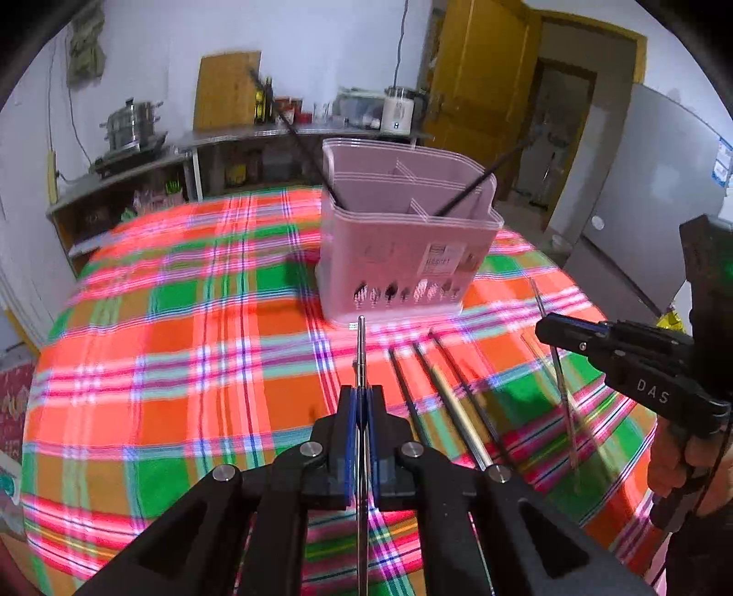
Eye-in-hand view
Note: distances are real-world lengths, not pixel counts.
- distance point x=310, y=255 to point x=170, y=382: 20 centimetres
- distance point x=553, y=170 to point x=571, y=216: 131 centimetres
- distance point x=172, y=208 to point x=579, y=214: 312 centimetres
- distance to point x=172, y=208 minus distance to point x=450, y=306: 12 centimetres
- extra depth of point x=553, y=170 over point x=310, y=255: 251 centimetres
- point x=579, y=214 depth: 205 centimetres
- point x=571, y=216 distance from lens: 215 centimetres
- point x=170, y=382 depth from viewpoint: 18 centimetres
